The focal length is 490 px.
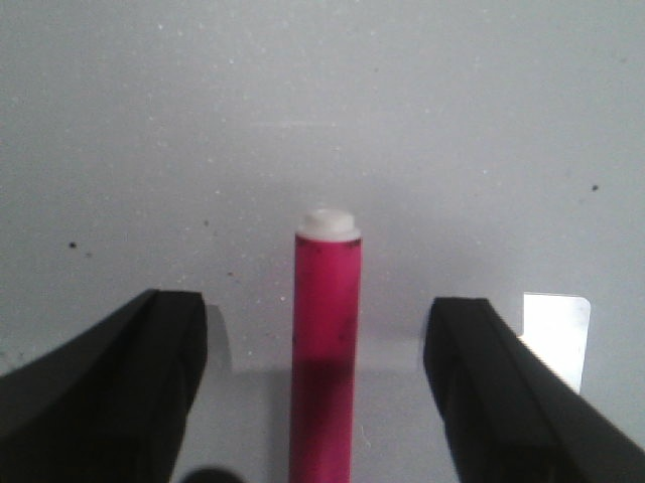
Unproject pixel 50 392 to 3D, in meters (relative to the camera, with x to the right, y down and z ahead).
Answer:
(-0.040, 0.025, 0.073)

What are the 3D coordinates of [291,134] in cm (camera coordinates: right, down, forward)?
(-0.8, -2.2, 13.0)

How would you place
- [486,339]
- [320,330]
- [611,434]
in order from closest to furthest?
[611,434] < [486,339] < [320,330]

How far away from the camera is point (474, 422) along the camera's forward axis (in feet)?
0.27

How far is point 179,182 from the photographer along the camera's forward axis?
0.13m

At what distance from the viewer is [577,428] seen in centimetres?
7.3

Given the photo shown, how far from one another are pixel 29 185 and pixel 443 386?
0.12 meters

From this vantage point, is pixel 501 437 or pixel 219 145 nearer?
pixel 501 437

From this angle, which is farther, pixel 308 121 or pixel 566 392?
pixel 308 121

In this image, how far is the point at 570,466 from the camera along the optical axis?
67mm

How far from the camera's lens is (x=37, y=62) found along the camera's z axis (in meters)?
0.13

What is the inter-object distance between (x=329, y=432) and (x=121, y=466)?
6.6cm

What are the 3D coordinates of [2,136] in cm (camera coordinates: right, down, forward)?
(-8.5, -2.2, 13.2)

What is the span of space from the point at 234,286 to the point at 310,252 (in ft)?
0.09

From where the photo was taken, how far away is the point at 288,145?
130 mm

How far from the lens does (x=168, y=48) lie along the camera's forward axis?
128 mm

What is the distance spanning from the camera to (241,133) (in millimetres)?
130

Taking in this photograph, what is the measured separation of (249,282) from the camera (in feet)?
0.44

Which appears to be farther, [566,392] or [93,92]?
[93,92]

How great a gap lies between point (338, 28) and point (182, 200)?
0.06 meters

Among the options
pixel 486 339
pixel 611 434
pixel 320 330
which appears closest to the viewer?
pixel 611 434

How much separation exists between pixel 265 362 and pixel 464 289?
0.06m

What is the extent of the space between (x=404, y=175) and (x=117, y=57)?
81 mm
